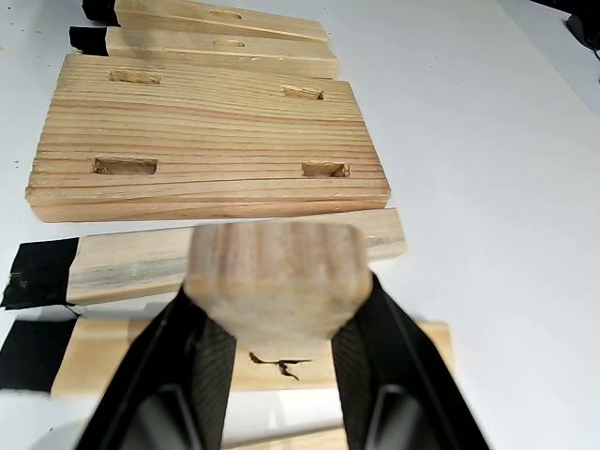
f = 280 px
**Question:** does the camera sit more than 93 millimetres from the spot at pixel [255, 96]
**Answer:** yes

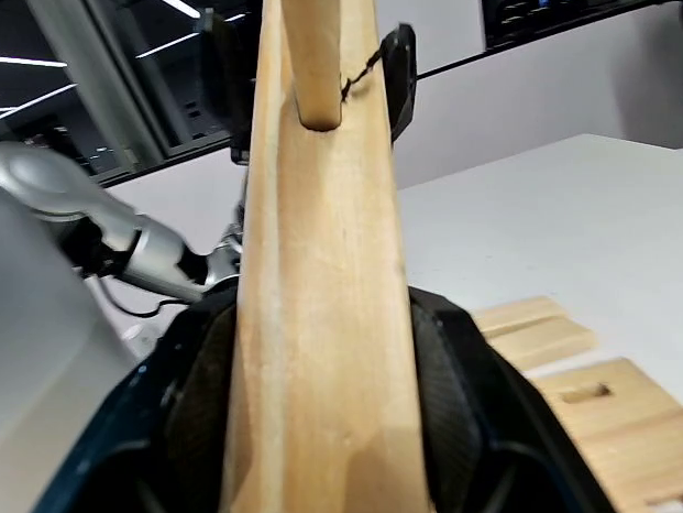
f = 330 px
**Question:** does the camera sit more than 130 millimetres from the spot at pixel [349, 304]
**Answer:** no

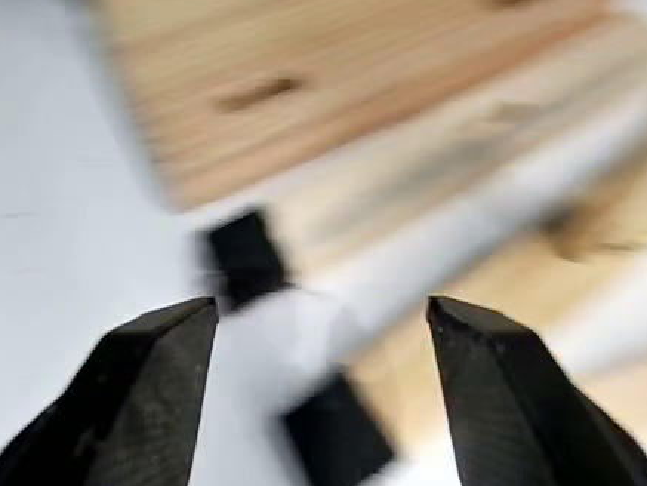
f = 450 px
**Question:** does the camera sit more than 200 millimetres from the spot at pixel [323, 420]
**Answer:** no

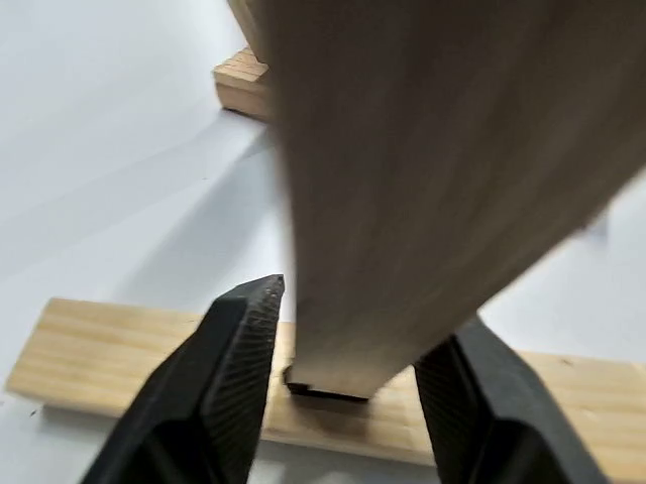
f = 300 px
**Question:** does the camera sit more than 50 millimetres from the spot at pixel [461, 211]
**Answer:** no

